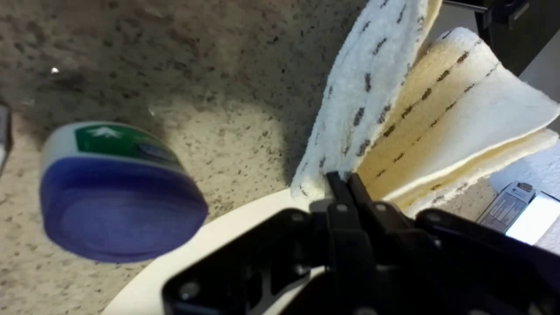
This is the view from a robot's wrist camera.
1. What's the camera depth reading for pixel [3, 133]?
12.6 cm.
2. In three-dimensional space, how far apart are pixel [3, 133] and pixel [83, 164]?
3.9 cm.
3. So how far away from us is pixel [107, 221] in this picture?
12.0 cm.
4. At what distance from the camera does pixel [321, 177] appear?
18.0 cm.
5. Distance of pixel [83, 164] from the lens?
11.8 cm.
